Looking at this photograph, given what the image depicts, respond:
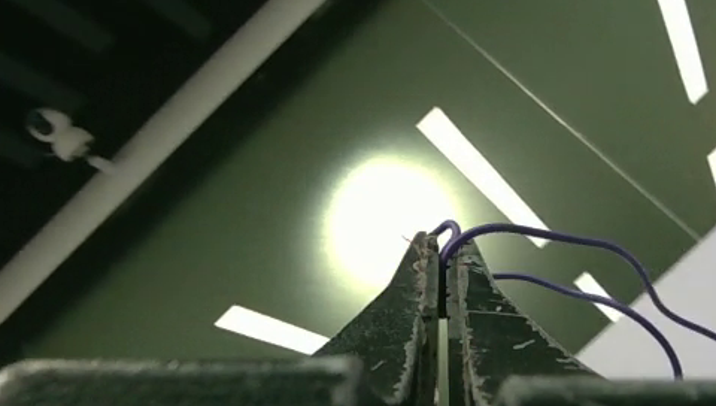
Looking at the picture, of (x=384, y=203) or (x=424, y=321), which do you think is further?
(x=384, y=203)

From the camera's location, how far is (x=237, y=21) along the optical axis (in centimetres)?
120.7

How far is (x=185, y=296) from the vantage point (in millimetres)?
1302

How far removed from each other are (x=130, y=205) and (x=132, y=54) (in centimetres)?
29.9

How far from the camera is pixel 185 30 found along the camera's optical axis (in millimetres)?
1184

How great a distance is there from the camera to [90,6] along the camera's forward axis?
115.4 centimetres

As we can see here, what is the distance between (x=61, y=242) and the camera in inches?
51.10

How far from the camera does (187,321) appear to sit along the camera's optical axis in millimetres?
1293

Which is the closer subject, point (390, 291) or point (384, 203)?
point (390, 291)

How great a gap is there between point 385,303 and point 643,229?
3.534 ft

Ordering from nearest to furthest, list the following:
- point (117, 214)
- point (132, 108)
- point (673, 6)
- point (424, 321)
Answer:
1. point (424, 321)
2. point (673, 6)
3. point (132, 108)
4. point (117, 214)

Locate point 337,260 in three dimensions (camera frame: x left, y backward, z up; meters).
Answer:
(0.033, -1.245, -0.107)

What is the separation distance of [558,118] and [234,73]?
1.981ft

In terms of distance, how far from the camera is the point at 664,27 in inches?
43.97

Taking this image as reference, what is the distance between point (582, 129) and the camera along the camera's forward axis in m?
1.139

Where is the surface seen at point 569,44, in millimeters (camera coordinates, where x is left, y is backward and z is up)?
(-403, -1175, 303)

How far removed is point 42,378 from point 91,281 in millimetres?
1417
